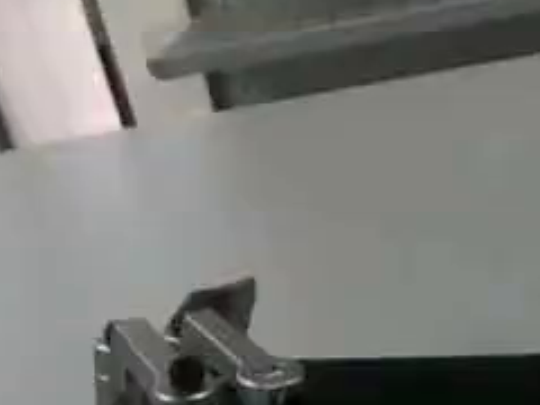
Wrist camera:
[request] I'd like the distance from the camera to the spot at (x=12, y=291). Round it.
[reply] 47 centimetres
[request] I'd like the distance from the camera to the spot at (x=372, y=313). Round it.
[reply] 34 centimetres
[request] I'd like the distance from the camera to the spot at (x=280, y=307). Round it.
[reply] 37 centimetres
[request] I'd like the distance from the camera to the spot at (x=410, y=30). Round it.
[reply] 113 centimetres
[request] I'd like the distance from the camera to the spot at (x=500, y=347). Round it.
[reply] 30 centimetres
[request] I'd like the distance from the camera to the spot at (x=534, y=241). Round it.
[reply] 36 centimetres
